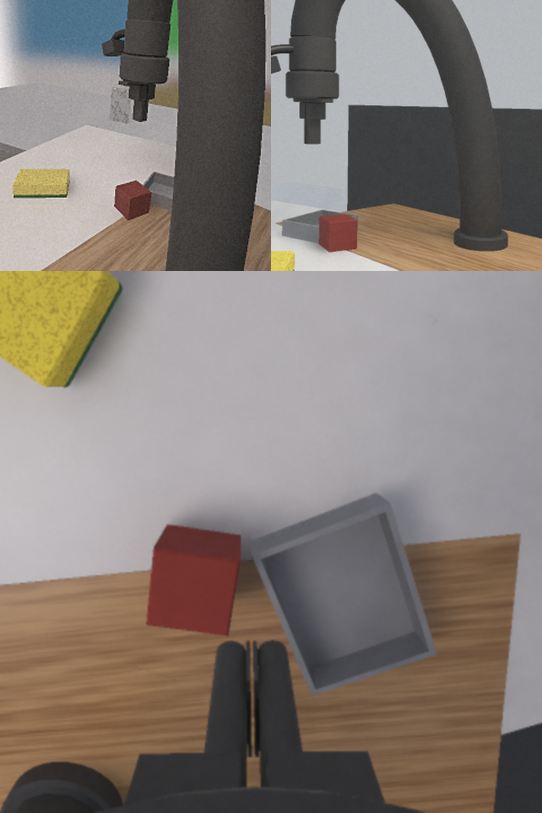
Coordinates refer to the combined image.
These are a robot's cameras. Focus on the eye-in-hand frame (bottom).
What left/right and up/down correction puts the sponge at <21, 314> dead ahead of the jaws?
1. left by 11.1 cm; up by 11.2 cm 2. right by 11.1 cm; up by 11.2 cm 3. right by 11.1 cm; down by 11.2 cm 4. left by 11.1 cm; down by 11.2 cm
1.
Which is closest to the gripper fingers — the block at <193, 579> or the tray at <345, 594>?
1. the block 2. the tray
1.
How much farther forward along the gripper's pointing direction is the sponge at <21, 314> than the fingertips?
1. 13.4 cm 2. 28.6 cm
1.
